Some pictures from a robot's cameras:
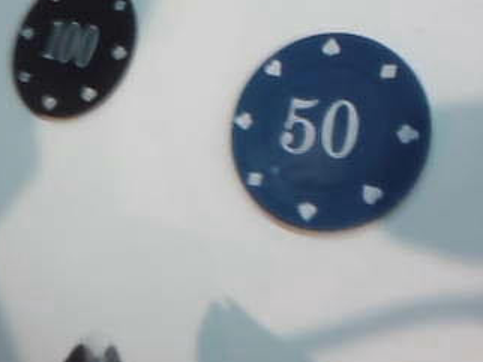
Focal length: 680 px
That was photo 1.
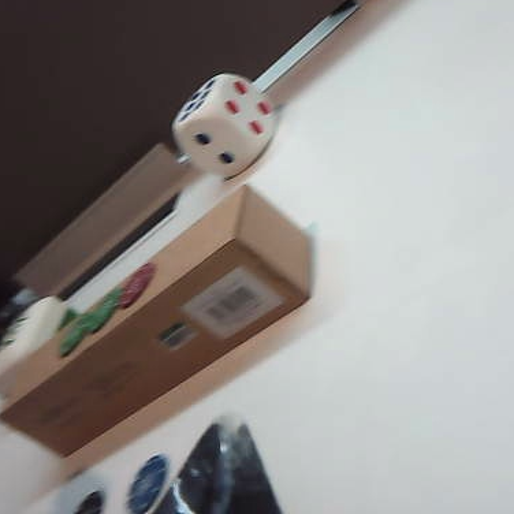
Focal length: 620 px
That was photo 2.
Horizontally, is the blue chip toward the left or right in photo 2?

left

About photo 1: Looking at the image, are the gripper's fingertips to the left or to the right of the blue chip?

left

